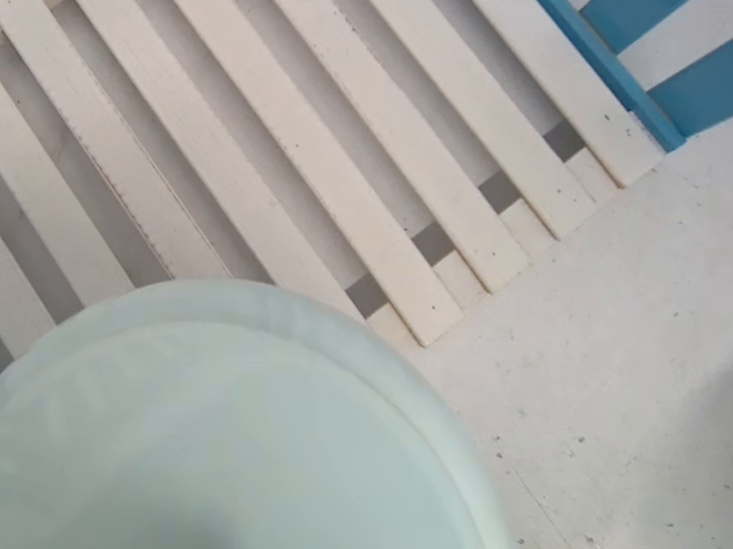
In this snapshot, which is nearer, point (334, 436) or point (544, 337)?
point (334, 436)

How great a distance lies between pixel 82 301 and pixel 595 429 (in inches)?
7.57

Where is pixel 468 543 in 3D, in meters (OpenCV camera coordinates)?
(0.013, 0.036, 0.104)

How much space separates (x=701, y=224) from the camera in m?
0.29

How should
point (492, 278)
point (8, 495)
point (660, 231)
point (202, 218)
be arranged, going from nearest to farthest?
point (8, 495) → point (202, 218) → point (492, 278) → point (660, 231)

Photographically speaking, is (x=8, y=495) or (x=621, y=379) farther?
(x=621, y=379)

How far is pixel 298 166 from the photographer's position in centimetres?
25.2

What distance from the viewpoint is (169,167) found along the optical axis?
0.797 feet

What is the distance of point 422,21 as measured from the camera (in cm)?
27.0

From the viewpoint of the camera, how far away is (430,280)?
260 millimetres

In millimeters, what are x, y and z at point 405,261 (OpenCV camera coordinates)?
(12, -5, 259)

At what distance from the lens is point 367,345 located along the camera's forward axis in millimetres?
108

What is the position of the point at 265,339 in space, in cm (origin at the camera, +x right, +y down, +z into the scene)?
(-1.6, 0.9, 10.0)

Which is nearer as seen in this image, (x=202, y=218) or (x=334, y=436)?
(x=334, y=436)

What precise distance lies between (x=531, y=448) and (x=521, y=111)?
0.12 meters

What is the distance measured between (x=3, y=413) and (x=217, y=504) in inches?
1.44

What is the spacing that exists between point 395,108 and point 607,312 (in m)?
0.11

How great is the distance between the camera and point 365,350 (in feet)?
0.35

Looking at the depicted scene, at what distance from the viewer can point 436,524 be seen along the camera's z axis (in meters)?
0.10

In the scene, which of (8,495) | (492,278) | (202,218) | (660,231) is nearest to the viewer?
(8,495)

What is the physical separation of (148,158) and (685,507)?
0.23m

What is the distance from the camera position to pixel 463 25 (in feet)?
0.91

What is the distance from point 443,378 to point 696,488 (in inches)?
3.77
